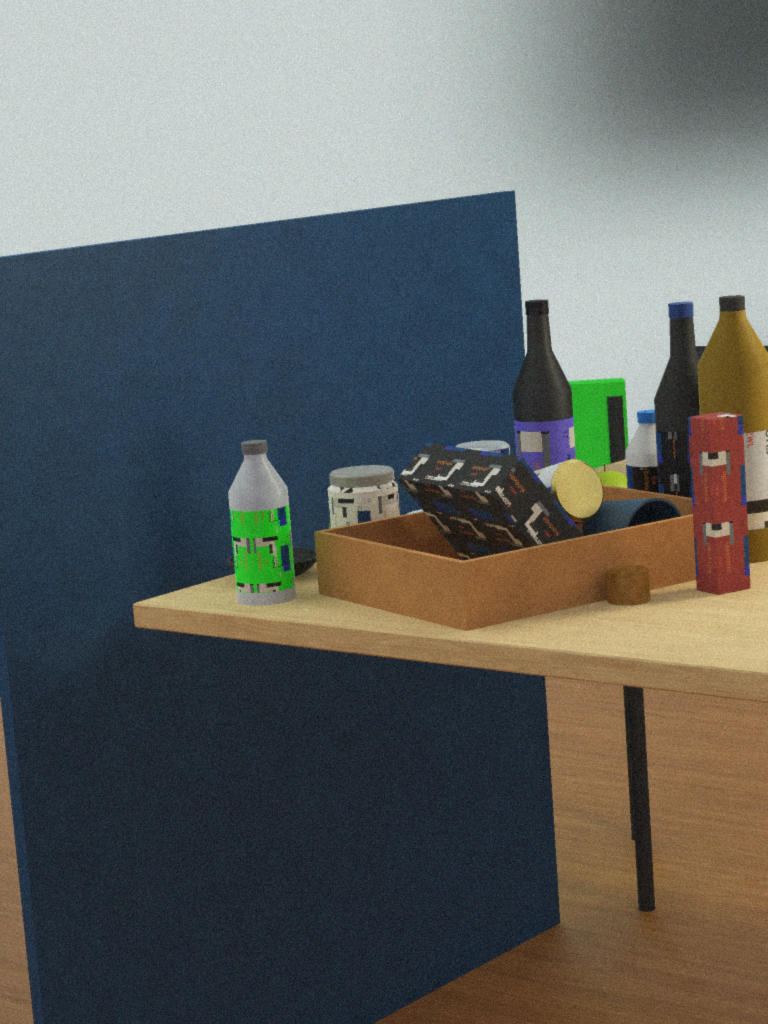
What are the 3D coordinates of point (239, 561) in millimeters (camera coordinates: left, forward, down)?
(168, 2773, 58)

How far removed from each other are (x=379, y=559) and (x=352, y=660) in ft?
2.76

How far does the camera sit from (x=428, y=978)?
369.6cm

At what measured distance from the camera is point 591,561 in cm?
264.8

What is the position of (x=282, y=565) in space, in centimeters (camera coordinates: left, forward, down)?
(11.8, 277.0, 6.2)

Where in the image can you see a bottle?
[261,531]

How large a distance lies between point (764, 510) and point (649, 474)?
20.3 cm

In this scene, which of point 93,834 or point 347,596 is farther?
point 93,834

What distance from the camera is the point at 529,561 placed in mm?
2601

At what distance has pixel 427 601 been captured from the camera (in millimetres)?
2618

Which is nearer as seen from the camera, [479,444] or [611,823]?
[479,444]

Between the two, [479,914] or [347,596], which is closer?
[347,596]

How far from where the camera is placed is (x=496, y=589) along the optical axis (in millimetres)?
2580

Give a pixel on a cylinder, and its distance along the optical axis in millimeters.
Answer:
(628,585), 2625 millimeters

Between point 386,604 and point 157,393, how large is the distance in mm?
624

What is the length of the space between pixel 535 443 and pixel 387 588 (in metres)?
0.44

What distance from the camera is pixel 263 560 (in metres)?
2.76

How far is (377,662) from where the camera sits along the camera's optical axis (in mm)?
3557

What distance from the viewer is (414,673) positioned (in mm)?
3627
